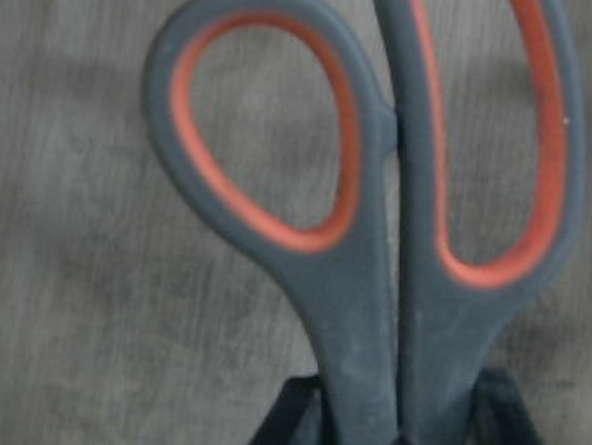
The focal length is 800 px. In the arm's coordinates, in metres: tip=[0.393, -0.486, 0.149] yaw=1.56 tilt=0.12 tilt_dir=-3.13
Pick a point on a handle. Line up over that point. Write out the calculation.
Handle: pixel (455, 301)
Spot straight below the gripper: (390, 420)
Gap right in the image ≈ 0.011 m
Gap up in the image ≈ 0.027 m
Image right, in the arm's axes = (cos(yaw), sin(yaw)) = (cos(1.56), sin(1.56)) = (0.011, 1.000)
Image up, in the arm's axes = (-sin(yaw), cos(yaw)) = (-1.000, 0.011)
Move = gap right × image right + gap up × image up = 0.011 × (0.011, 1.000) + 0.027 × (-1.000, 0.011) = (-0.027, 0.011) m
Goal = tip + move = (0.393, -0.486) + (-0.027, 0.011) = (0.366, -0.475) m
Length of the move = √((-0.027)² + 0.011²) = 0.029 m
Already lined up (within 0.02 m)? 0.029 ≥ 0.02, so no
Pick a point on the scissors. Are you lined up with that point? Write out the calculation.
Scissors: pixel (398, 392)
Spot straight below the gripper: (390, 420)
Gap right in the image ≈ 0.001 m
Gap up in the image ≈ 0.011 m
Image right, in the arm's axes = (cos(yaw), sin(yaw)) = (cos(1.56), sin(1.56)) = (0.011, 1.000)
Image up, in the arm's axes = (-sin(yaw), cos(yaw)) = (-1.000, 0.011)
Move = gap right × image right + gap up × image up = 0.001 × (0.011, 1.000) + 0.011 × (-1.000, 0.011) = (-0.011, 0.001) m
Goal = tip + move = (0.393, -0.486) + (-0.011, 0.001) = (0.382, -0.485) m
Length of the move = √((-0.011)² + 0.001²) = 0.011 m
Lined up (within 0.02 m)? 0.011 < 0.02, so yes
